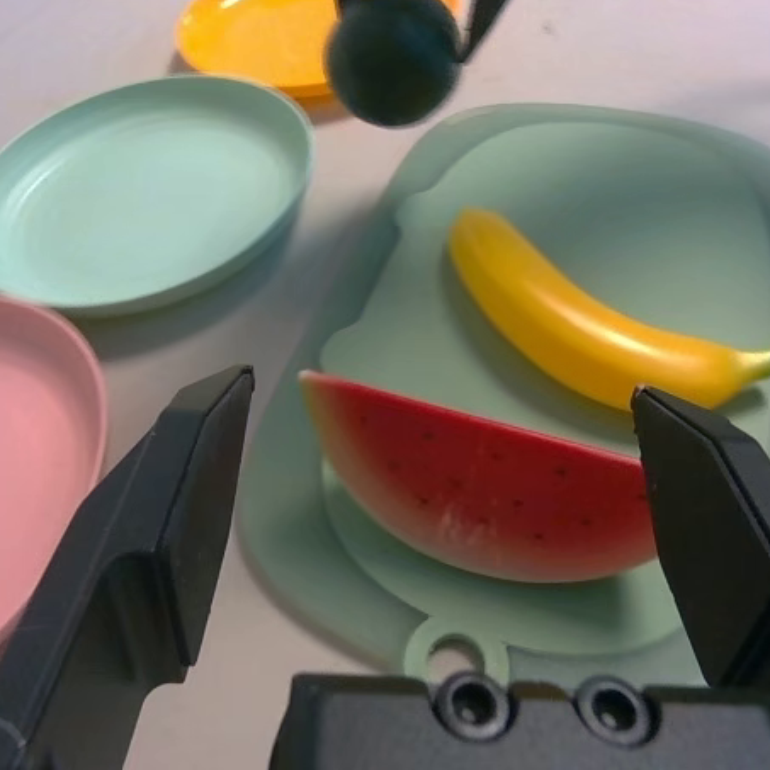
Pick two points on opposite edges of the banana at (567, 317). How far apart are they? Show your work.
Actual size: about 12.3 cm
Edge pixels: (452, 262), (731, 396)
Size in the image = sqrt((731 - 452)^2 + (396 - 262)^2) = 310 px
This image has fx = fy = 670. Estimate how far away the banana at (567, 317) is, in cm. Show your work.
Distance = focal length * actual size / size in the image = 670 * 12.3 / 310 = 26.6 cm
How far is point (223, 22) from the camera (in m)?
0.486
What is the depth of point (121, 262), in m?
0.339
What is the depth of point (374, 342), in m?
0.290
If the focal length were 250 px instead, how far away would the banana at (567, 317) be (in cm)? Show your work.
Distance = focal length * actual size / size in the image = 250 * 12.3 / 310 = 9.9 cm
